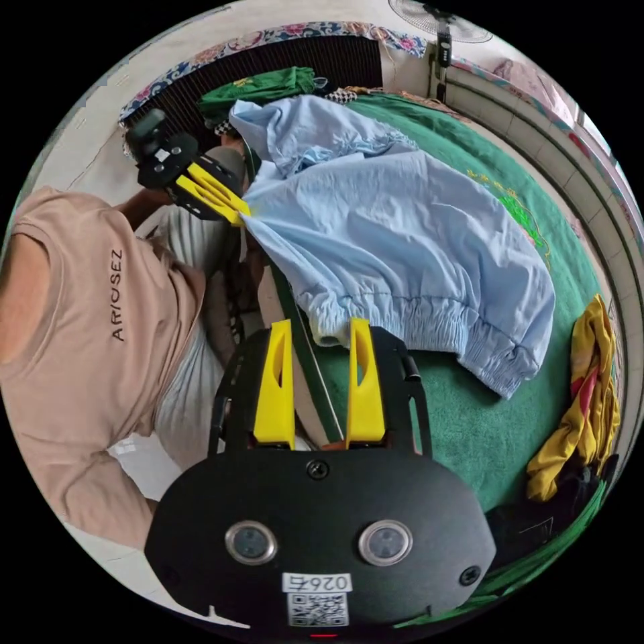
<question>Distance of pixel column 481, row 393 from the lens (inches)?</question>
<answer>Measured from the camera, pixel column 481, row 393 is 8.5 inches away.</answer>
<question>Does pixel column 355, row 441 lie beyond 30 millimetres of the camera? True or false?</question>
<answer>true</answer>
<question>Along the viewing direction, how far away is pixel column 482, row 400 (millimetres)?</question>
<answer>From where the picture was taken, pixel column 482, row 400 is about 212 millimetres away.</answer>
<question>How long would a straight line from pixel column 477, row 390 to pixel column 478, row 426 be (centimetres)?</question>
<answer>From pixel column 477, row 390 to pixel column 478, row 426 it is 5.6 centimetres.</answer>
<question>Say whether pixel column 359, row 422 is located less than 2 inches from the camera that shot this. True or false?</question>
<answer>false</answer>
